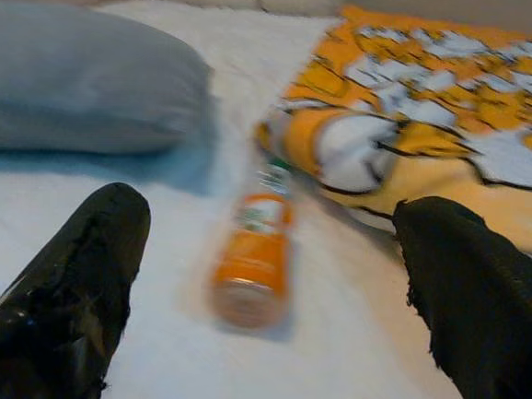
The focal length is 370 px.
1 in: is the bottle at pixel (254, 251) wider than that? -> Yep
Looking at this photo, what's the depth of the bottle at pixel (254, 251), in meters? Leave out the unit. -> 0.270
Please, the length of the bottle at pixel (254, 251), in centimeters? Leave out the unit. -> 10.6
